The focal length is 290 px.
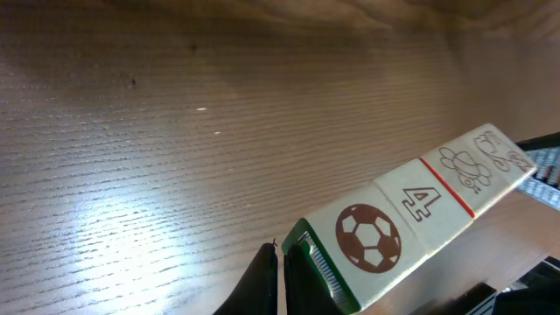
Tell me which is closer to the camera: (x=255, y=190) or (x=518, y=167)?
(x=518, y=167)

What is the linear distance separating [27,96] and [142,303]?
13.7 centimetres

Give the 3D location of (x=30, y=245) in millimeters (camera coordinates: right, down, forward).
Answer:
(-131, 45, 145)

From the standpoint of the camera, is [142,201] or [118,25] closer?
[118,25]

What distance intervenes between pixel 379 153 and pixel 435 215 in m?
0.17

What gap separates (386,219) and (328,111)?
136 mm

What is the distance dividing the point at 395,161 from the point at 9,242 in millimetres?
286

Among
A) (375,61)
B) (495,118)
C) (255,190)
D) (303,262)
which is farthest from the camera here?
(495,118)

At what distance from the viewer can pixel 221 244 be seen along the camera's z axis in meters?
0.20

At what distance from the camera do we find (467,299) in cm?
45.8

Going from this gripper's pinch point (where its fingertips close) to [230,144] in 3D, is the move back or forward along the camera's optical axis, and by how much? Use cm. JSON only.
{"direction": "forward", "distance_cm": 9.2}

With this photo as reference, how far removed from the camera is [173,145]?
0.554ft

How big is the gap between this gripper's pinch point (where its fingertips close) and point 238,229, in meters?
0.12

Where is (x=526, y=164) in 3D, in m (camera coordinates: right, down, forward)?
(0.114, 0.003, 0.131)

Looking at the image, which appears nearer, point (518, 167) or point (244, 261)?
point (518, 167)

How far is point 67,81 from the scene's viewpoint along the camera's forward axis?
5.36 inches

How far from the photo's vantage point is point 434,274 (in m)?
0.38

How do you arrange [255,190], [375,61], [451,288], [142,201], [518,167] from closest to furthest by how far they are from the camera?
[518,167], [142,201], [255,190], [375,61], [451,288]

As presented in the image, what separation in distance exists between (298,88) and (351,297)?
0.15 meters

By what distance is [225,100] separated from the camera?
17.8cm

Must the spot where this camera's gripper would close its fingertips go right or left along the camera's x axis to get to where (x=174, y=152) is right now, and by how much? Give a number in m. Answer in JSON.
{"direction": "left", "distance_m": 0.064}

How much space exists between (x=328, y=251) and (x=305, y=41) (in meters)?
0.15

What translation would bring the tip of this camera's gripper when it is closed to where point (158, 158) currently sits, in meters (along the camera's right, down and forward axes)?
(-0.072, -0.033, 0.071)

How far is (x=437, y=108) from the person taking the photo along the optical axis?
292 millimetres

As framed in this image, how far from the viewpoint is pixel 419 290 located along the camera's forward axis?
37.5cm

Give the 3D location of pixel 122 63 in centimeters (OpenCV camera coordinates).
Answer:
(-8.3, -4.9, 14.6)

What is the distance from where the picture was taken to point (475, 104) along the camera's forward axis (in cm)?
32.6
